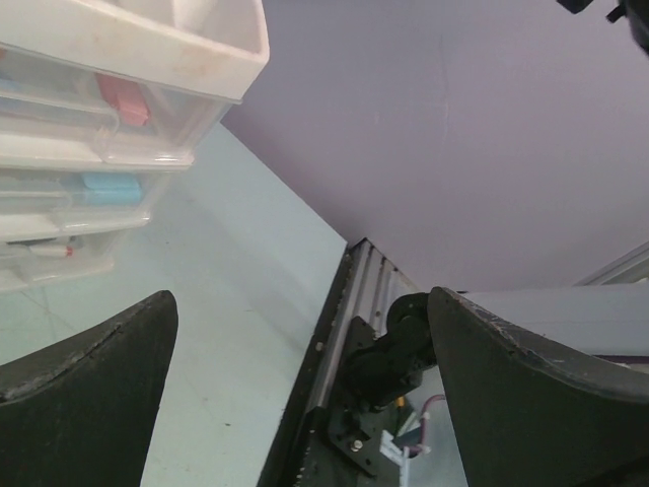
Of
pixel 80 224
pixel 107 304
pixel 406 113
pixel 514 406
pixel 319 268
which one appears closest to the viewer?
pixel 514 406

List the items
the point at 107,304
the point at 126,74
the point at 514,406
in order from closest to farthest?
the point at 514,406
the point at 126,74
the point at 107,304

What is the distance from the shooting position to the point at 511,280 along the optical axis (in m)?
0.743

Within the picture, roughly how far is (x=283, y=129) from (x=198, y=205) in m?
0.257

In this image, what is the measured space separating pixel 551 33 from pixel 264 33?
47.9 centimetres

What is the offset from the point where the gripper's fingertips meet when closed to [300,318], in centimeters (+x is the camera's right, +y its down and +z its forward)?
(-2.0, 6.9, 36.1)

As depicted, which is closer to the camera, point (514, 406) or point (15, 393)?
point (15, 393)

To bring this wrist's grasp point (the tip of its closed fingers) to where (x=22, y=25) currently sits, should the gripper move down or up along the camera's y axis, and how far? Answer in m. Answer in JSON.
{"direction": "up", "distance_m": 0.100}

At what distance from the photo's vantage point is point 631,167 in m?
0.622

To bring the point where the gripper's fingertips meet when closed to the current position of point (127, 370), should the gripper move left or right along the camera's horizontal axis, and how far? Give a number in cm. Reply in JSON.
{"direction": "left", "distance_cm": 4.1}

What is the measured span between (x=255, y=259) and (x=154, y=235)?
128 mm

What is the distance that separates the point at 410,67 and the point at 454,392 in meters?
0.592

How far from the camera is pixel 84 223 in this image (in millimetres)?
288

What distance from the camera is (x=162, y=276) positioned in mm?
404

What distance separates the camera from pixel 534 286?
73.9 centimetres

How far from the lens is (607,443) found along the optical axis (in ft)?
0.205

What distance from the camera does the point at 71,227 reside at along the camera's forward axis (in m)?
0.280

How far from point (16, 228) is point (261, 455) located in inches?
9.96

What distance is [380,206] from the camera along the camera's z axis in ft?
2.404

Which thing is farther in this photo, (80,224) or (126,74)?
(80,224)

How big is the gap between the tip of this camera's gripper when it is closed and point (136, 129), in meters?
0.166

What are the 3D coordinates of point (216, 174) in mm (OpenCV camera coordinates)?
(-143, -92, 571)

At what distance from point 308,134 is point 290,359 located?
385 mm

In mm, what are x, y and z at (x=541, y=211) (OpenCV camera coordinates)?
(332, -49, 683)

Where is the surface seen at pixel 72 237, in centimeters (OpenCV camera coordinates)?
(-19.4, -0.4, 32.5)

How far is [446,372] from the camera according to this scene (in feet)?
0.426

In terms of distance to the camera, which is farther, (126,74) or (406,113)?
(406,113)
